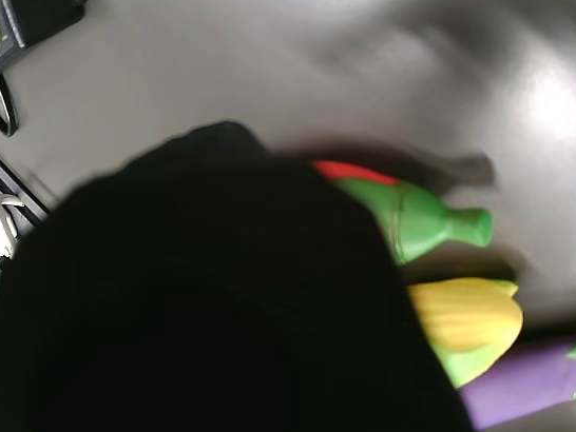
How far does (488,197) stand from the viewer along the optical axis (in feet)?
0.49

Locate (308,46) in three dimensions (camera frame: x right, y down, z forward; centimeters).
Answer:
(0.7, -5.9, 15.1)

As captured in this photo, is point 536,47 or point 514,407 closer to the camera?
point 536,47

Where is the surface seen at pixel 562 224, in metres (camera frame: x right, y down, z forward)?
(0.099, 0.003, 0.138)

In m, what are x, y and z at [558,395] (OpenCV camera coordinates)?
(0.108, 0.073, 0.142)

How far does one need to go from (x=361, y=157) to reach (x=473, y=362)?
0.09 meters

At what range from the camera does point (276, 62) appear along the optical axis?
16.1 centimetres

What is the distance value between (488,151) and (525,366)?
0.09 meters

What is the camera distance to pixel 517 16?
109 mm

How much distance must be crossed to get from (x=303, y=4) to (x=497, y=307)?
0.413 feet

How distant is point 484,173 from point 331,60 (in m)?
0.07

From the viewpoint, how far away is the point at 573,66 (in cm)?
10.8

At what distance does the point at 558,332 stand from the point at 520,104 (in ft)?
0.34

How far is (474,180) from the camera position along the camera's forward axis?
5.84 inches

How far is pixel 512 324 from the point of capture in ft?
0.46

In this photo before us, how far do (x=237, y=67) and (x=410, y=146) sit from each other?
73 mm

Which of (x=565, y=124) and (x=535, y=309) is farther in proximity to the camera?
(x=535, y=309)

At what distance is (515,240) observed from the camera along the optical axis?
15.2 cm

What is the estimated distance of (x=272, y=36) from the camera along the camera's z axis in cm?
15.5

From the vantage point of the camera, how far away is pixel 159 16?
172 mm

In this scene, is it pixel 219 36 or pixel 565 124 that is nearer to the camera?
pixel 565 124
